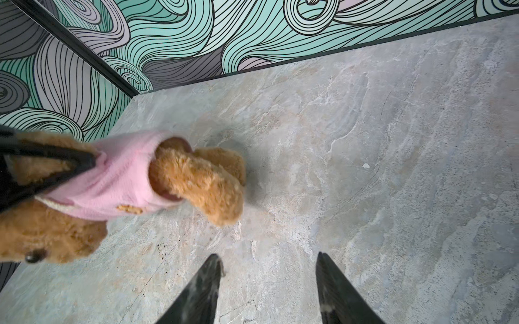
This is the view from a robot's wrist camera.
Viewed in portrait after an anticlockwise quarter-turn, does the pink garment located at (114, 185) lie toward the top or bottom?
Bottom
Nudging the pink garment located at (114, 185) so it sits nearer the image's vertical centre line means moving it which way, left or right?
Right
